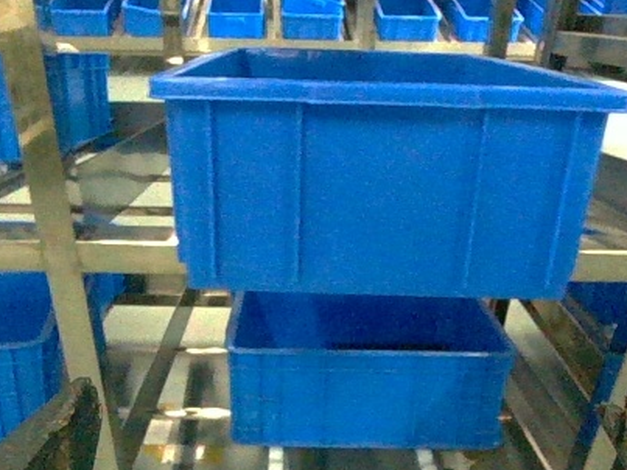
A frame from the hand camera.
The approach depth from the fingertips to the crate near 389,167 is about 37 cm.
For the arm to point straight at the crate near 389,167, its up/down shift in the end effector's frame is 11 cm down.
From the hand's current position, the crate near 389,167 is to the right.
